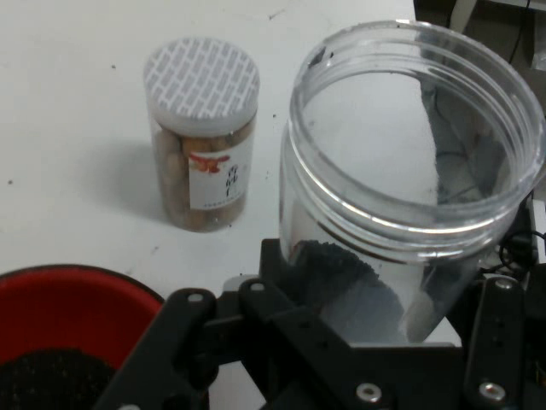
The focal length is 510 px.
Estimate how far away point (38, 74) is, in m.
0.43
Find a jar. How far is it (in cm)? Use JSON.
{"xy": [201, 81], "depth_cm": 28.6}
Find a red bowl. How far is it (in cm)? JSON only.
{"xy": [95, 311], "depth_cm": 28.6}
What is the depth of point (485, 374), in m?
0.10
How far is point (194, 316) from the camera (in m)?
0.13
